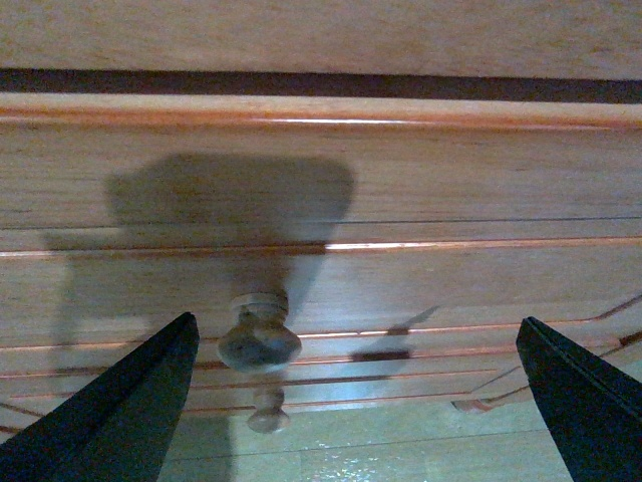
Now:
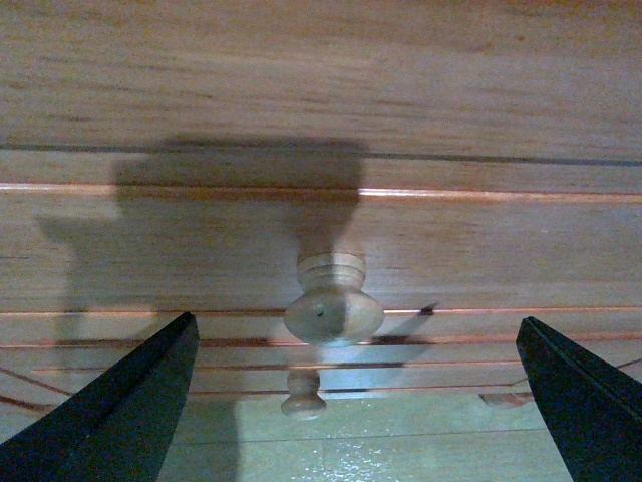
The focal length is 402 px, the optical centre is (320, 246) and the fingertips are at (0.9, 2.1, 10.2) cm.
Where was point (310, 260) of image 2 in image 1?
[238, 299]
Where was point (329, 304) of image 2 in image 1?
[247, 338]
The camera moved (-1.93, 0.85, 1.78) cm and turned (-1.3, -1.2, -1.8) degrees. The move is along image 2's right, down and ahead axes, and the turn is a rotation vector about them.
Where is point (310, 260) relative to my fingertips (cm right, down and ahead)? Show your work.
Match in image 1: (238, 299)
Lens distortion: small
Corrected for the turn = (238, 299) rotated by (1.3, 1.2, 1.8) degrees = (245, 287)
Shift in x = 245 − 310 = -65 px
Pixels from centre = 245 − 320 = -75 px
Depth = (focal length × move right − pixels from centre × move ahead) ÷ shift = (402 × (-1.93) − (-75) × 1.78) ÷ (-65) = (-775.86 − (-133.5)) ÷ (-65) = -642.36 ÷ (-65) = 9.9 cm
Right of the camera = (x − centre x) × depth ÷ focal length = (310 − 320) × 9.9 ÷ 402 = -0.2 cm
Down from the camera = (y − centre y) × depth ÷ focal length = (260 − 246) × 9.9 ÷ 402 = 0.3 cm
Offset = (right, down, depth) − fingertips = (-0.2, 0.3, 9.9) − (0.9, 2.1, 10.2) = (-1.1, -1.8, -0.3) cm
Between the fingers? maybe
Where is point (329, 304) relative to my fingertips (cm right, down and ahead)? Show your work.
Match in image 1: (247, 338)
Lens distortion: small
Corrected for the turn = (247, 338) rotated by (1.3, 1.2, 1.8) degrees = (253, 326)
Shift in x = 253 − 329 = -76 px
Pixels from centre = 253 − 320 = -67 px
Depth = (focal length × move right − pixels from centre × move ahead) ÷ shift = (402 × (-1.93) − (-67) × 1.78) ÷ (-76) = (-775.86 − (-119.26)) ÷ (-76) = -656.6 ÷ (-76) = 8.6 cm
Right of the camera = (x − centre x) × depth ÷ focal length = (329 − 320) × 8.6 ÷ 402 = 0.2 cm
Down from the camera = (y − centre y) × depth ÷ focal length = (304 − 246) × 8.6 ÷ 402 = 1.2 cm
Offset = (right, down, depth) − fingertips = (0.2, 1.2, 8.6) − (0.9, 2.1, 10.2) = (-0.7, -0.9, -1.6) cm
Between the fingers? maybe
